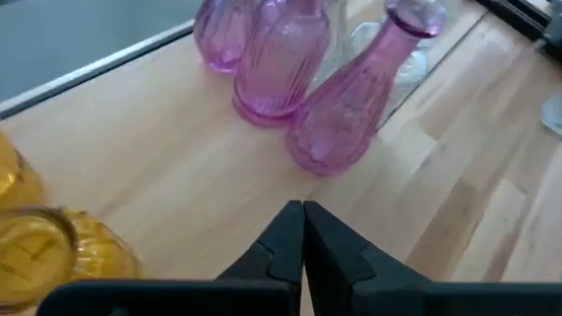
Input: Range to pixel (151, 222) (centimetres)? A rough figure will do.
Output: 23 cm.
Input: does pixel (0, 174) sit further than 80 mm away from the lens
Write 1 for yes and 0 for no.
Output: 1
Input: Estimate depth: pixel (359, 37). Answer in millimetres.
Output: 265 mm.
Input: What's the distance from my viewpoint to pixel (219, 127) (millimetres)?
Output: 285 mm.
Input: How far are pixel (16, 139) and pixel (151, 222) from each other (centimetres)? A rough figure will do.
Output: 12 cm.
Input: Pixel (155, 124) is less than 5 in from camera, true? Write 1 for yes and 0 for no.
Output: 0
